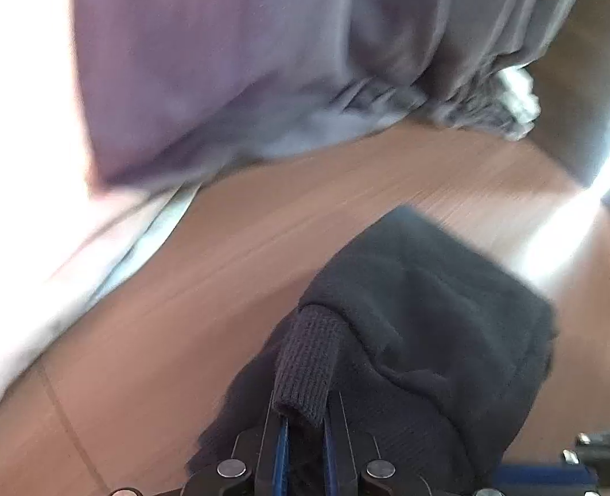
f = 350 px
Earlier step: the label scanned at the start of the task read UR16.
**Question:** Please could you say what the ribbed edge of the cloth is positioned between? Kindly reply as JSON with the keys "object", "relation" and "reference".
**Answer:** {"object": "ribbed edge of the cloth", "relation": "between", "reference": "gripper fingers"}

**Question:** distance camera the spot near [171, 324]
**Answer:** 26.6 centimeters.

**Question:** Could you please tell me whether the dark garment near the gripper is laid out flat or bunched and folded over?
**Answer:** It is bunched and folded over on itself.

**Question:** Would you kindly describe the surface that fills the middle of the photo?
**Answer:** It is a smooth, brown, wood-look surface with bright light reflecting off part of it.

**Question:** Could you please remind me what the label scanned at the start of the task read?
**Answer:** The label scanned at the start of the task read UR16.

